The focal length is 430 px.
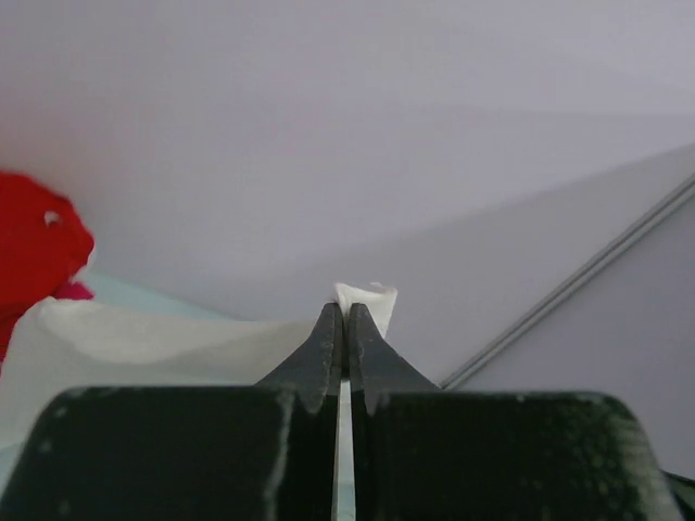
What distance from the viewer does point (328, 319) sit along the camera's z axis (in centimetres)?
12.5

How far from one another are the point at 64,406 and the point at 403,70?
25.51 inches

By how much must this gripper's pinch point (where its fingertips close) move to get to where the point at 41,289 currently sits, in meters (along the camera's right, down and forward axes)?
(-0.363, 0.012, 0.345)

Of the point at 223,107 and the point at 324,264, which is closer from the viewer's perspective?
the point at 223,107

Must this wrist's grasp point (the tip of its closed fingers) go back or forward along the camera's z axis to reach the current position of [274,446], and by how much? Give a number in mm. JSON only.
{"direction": "back", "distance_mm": 117}

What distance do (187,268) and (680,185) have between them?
39.00 inches

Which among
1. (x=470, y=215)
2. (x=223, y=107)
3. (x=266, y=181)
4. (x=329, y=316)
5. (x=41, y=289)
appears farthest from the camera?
(x=470, y=215)

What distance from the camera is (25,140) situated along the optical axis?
22.57 inches

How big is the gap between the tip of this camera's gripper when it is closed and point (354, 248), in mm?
660

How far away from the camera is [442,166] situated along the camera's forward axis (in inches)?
28.49

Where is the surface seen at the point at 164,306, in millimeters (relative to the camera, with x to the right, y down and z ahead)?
(-342, 78, 775)

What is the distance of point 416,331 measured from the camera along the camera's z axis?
1.015m

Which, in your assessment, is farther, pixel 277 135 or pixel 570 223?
pixel 570 223

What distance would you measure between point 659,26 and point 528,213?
1.133ft

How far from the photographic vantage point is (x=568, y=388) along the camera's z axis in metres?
0.934

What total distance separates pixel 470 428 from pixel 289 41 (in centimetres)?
61.0

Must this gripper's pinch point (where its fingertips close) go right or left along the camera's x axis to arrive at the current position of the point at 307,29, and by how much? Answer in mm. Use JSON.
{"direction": "left", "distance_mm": 55}

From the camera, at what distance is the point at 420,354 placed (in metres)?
1.081

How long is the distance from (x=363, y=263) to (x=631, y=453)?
0.806 meters

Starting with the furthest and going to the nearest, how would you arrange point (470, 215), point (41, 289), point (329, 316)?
1. point (470, 215)
2. point (41, 289)
3. point (329, 316)

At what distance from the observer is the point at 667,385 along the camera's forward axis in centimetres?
79.3

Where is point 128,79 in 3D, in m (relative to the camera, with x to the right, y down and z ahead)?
(-0.289, -0.239, 0.546)

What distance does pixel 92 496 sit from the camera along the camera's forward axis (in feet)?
0.097

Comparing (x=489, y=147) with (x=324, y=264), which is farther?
(x=324, y=264)

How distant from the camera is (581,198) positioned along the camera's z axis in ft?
2.732

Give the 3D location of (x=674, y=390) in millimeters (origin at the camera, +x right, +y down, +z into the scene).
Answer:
(603, 235, 782)

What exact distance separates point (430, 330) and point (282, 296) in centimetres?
38.0
